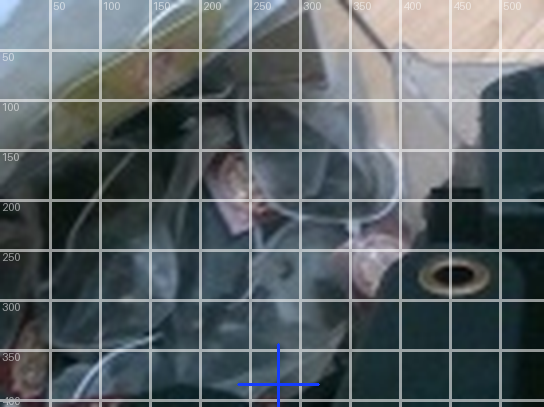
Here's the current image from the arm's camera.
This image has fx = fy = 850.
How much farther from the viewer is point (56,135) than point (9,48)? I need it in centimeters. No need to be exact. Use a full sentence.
Compared with point (9,48), point (56,135) is farther from the lens by 3 cm.

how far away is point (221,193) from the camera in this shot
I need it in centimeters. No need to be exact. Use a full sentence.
In this image, the depth of point (221,193) is roughly 21 cm.

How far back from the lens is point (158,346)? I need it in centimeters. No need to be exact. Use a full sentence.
Along the camera's viewing axis, point (158,346) is 20 cm out.

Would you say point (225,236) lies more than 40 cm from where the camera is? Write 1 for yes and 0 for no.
0

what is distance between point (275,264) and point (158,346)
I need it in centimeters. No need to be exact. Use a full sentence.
The 3D distance between point (275,264) and point (158,346) comes to 3 cm.

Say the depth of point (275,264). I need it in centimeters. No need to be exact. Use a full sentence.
From the viewpoint of this photo, point (275,264) is 21 cm away.

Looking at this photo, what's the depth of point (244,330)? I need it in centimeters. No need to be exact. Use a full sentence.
Judging by eye, point (244,330) is 20 cm from the camera.

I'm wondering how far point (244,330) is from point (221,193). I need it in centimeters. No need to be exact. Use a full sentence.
The actual distance between point (221,193) and point (244,330) is close to 3 cm.

